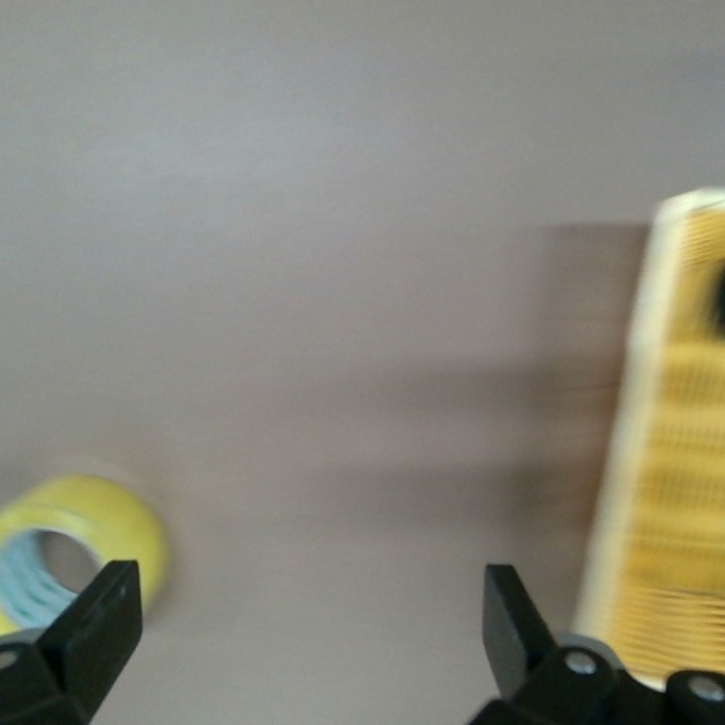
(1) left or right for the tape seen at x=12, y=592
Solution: Left
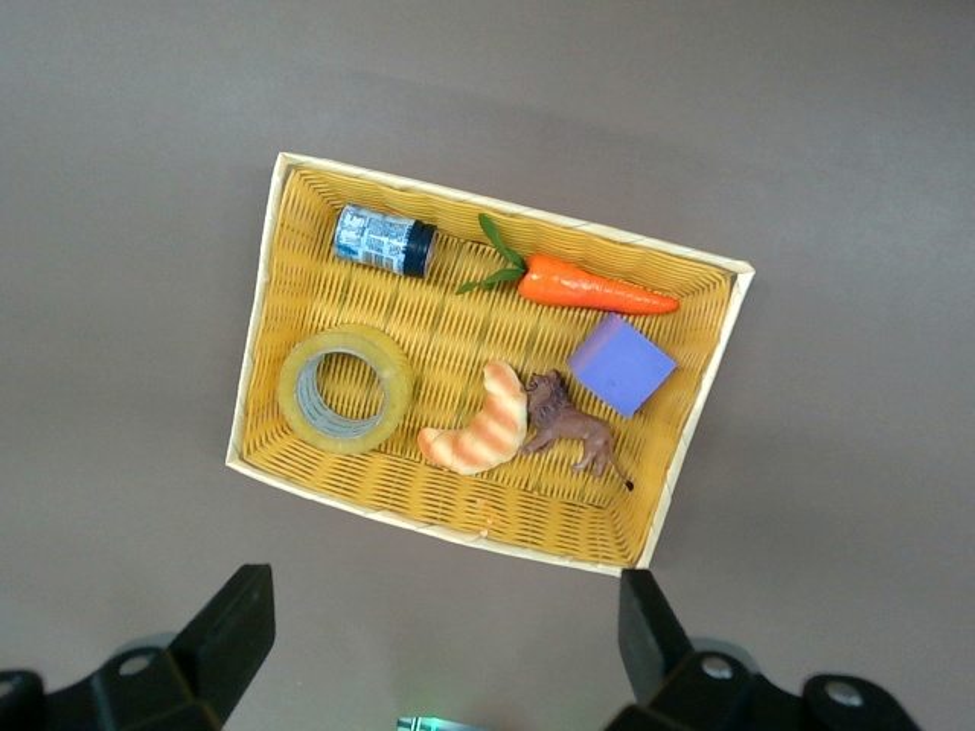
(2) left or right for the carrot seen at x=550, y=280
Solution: Right
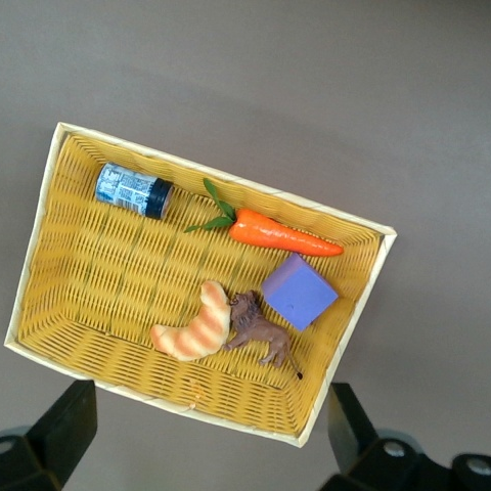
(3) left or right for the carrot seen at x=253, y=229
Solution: Right
